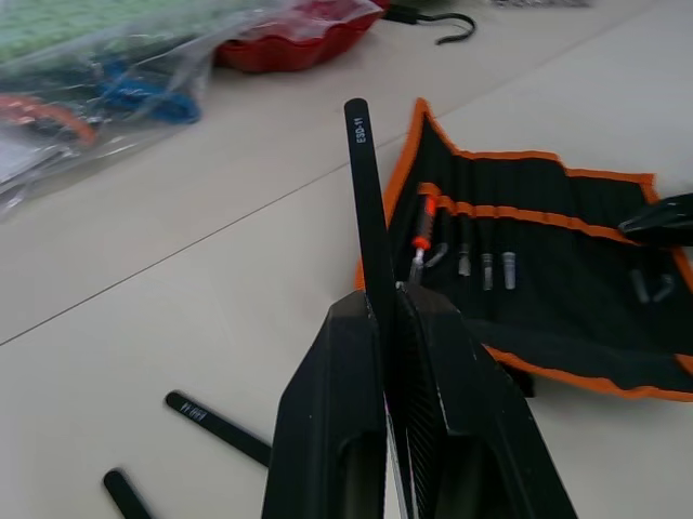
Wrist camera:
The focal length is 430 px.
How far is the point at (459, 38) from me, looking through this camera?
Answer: 48.4 centimetres.
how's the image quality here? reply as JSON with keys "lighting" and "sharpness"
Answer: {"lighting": "bright", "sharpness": "slightly soft"}
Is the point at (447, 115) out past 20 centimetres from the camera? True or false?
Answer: True.
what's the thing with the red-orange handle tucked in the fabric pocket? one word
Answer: screwdriver
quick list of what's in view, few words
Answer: black gripper, tweezers, tool roll with tools, plastic bags, red dish, black hook
